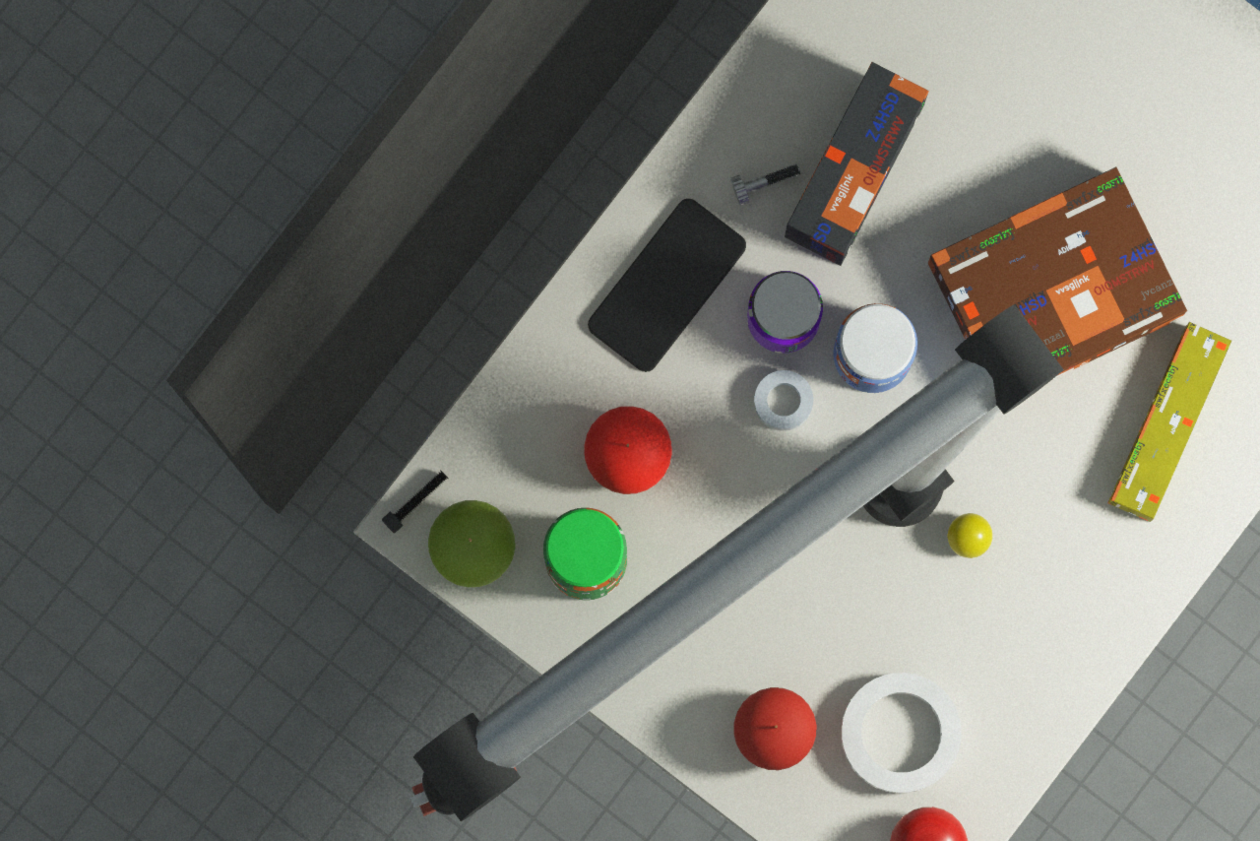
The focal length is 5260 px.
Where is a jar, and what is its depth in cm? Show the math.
Location: (785, 311)
Endpoints: (785, 271), (785, 353)
Apparent span = 353 - 271 = 82 px
True span: about 7.8 cm
Depth = focal length * true span / apparent span = 5260 * 7.8 / 82 = 500.3 cm
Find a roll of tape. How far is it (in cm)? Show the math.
Location: (797, 386)
Endpoints: (783, 370), (783, 430)
Apparent span = 430 - 370 = 60 px
True span: about 5.7 cm
Depth = focal length * true span / apparent span = 5260 * 5.7 / 60 = 499.7 cm
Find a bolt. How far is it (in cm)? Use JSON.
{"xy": [407, 508], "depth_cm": 499.2}
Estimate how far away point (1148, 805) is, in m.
5.727
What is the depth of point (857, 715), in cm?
496.0
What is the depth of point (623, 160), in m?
5.802
